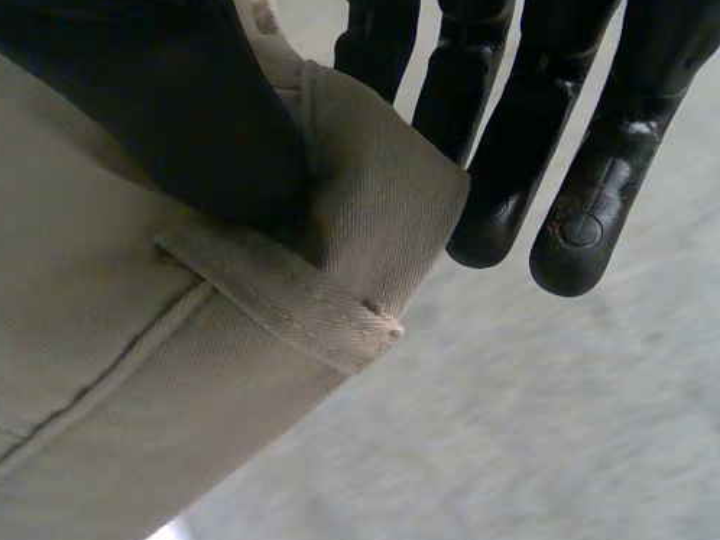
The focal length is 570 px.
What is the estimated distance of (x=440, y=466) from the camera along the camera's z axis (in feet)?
2.15

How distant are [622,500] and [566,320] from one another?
208 millimetres

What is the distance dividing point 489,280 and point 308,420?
0.27m

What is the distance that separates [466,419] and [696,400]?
25.6 cm

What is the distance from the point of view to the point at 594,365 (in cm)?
63.2

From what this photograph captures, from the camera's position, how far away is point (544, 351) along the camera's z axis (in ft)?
2.12

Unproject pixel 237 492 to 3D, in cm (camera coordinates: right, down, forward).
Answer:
(-14.8, 27.1, 69.6)

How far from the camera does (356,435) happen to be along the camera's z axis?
67.6cm

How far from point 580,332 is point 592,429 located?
110mm

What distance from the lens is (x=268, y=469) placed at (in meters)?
0.69

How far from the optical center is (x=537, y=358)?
0.65 metres

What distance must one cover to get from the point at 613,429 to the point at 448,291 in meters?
0.24

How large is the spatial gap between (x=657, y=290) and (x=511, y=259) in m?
0.17

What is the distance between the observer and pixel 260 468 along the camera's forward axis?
69.4 cm

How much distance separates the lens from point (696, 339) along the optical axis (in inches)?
24.12

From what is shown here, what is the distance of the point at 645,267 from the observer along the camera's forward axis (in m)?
0.63

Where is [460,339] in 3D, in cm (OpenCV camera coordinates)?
(11.9, 8.2, 66.5)

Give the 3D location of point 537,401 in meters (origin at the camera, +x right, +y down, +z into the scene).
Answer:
(0.203, 0.151, 0.641)
